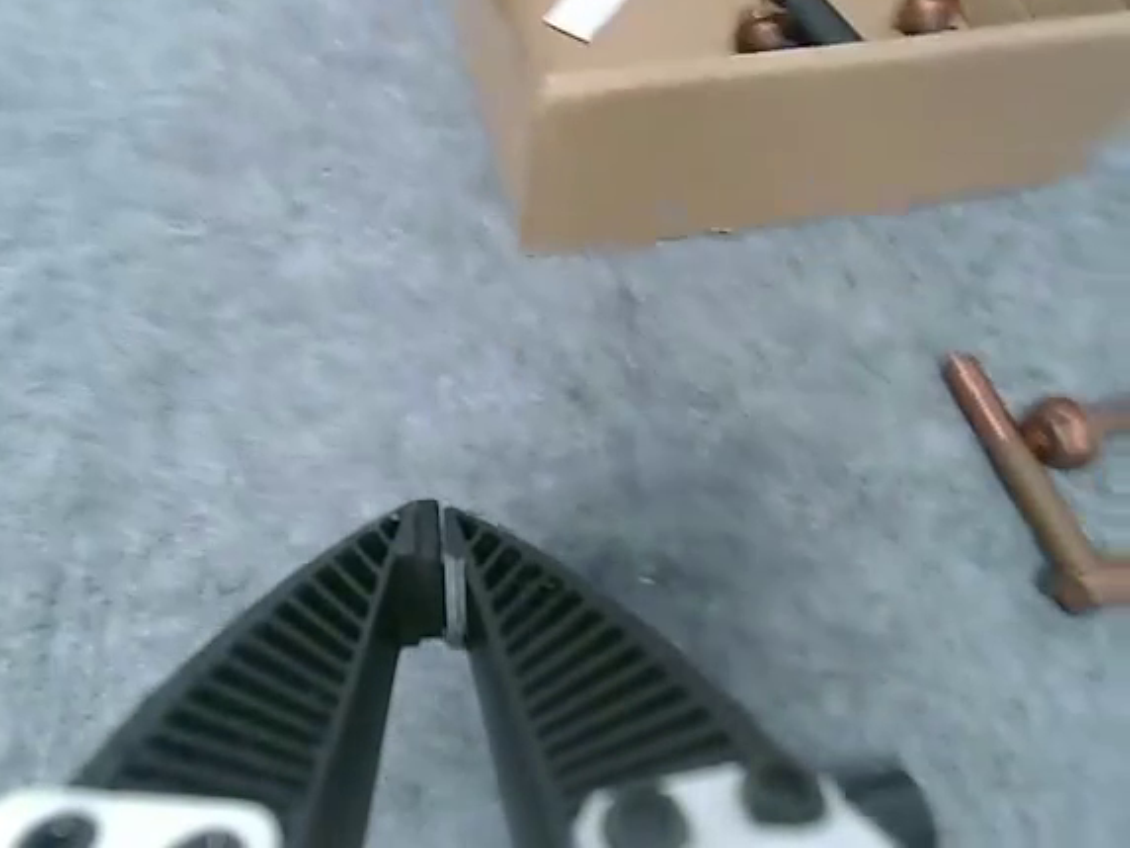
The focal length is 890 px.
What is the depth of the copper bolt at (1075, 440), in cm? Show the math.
Actual size ≈ 1.8 cm
Edges: (1075, 400), (1075, 467)
Apparent size = 467 − 400 = 67 px
Distance = focal length × actual size / apparent size = 890 × 1.8 / 67 = 23.9 cm
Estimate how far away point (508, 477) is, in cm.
23.9
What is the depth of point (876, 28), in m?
0.328
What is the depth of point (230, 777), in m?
0.081
